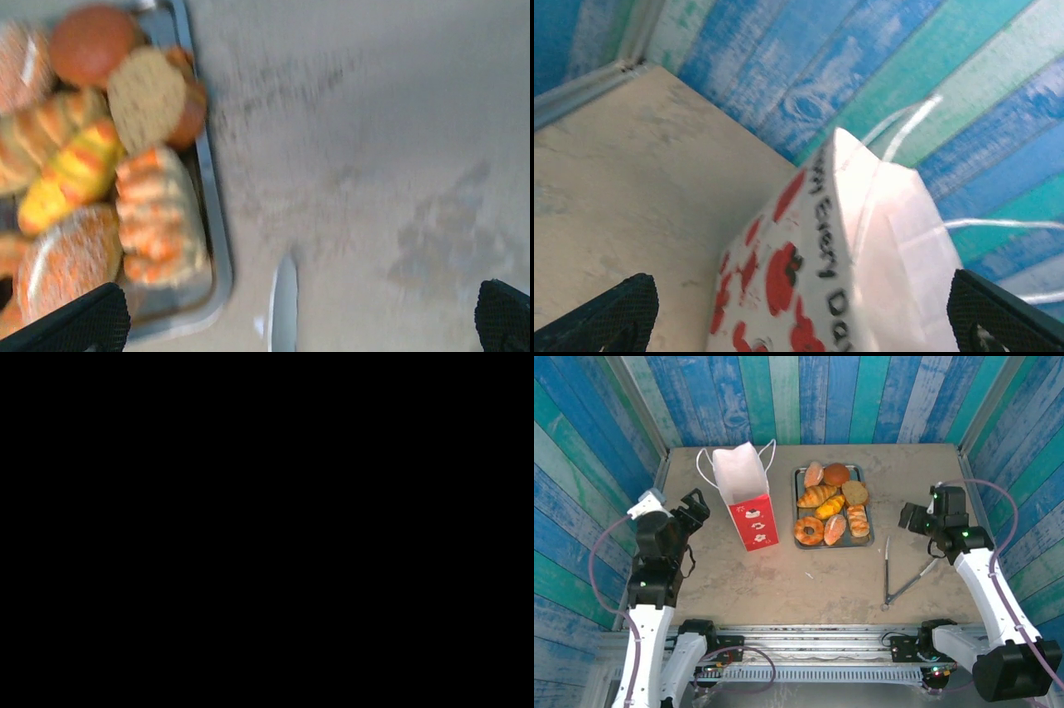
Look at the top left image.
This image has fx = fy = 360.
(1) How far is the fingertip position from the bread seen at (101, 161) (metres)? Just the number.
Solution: 0.286
